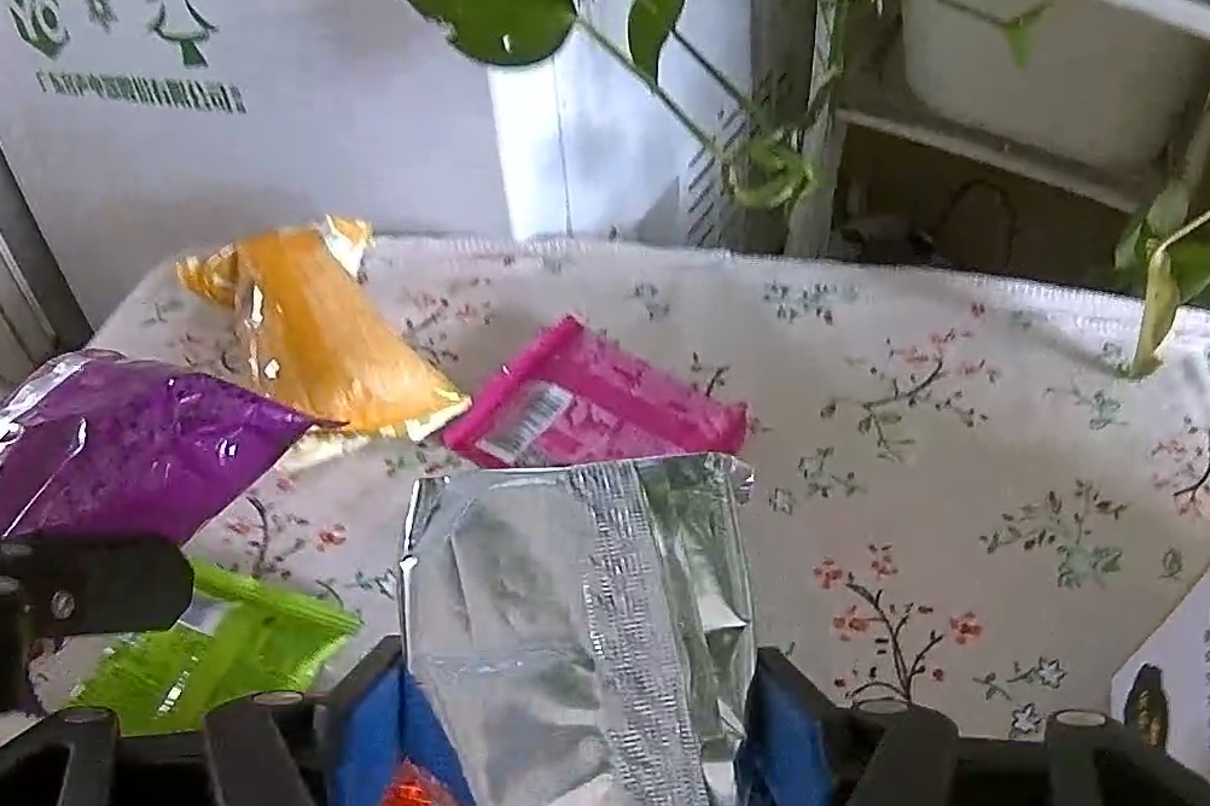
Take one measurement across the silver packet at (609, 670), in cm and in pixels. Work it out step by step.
Real size ~ 4.8 cm
Endpoints: (413, 676), (753, 666)
Apparent size = sqrt((753 - 413)**2 + (676 - 666)**2) = 340 px
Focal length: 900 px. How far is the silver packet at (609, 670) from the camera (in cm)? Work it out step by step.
Distance from the camera = focal length * real size / apparent size = 900 * 4.8 / 340 = 12.7 cm
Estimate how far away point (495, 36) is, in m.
0.250
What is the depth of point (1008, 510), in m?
0.273
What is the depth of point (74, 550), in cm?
13.9
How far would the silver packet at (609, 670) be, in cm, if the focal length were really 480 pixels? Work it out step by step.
Distance from the camera = focal length * real size / apparent size = 480 * 4.8 / 340 = 6.8 cm
